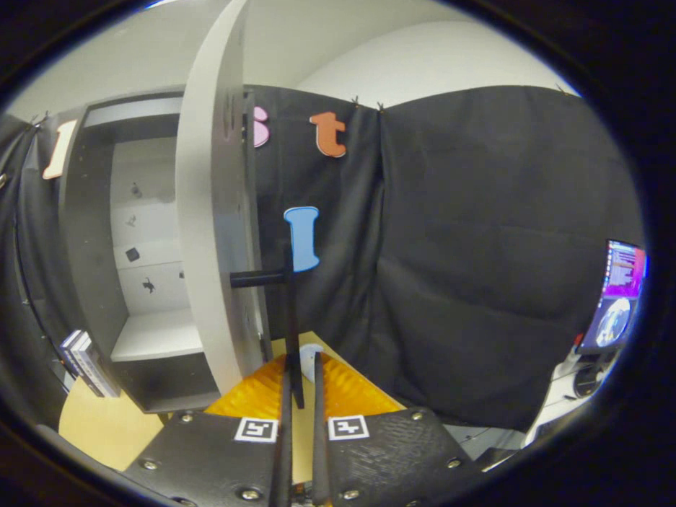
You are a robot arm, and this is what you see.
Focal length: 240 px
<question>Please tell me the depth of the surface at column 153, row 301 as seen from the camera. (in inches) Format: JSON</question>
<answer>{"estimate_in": 22.4}</answer>
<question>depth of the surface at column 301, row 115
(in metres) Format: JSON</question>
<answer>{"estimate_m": 0.902}</answer>
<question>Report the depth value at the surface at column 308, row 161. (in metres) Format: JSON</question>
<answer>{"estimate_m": 0.949}</answer>
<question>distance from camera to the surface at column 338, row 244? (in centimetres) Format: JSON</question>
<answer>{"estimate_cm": 105.3}</answer>
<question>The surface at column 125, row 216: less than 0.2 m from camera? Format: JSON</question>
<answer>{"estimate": false}</answer>
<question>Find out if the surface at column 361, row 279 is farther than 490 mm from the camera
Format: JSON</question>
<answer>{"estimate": true}</answer>
